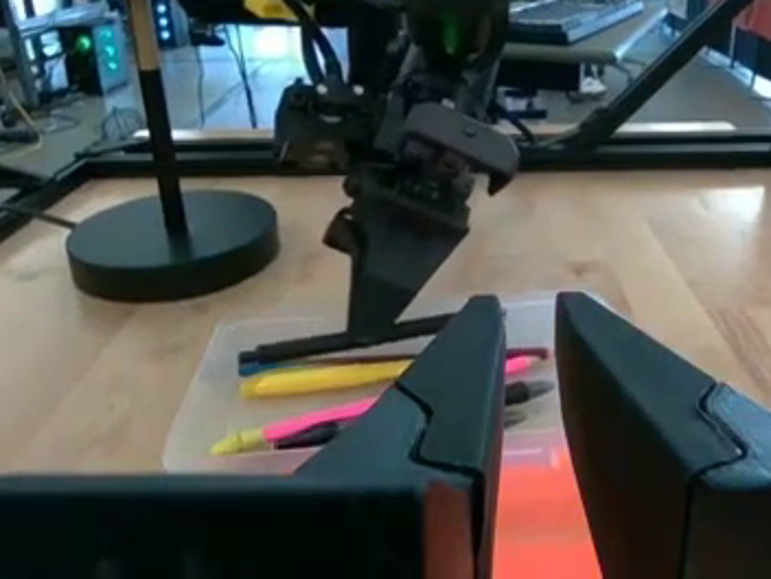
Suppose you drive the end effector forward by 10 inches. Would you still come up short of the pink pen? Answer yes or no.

No

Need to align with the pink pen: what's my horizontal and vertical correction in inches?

Left: 3.6 inches and down: 6.8 inches

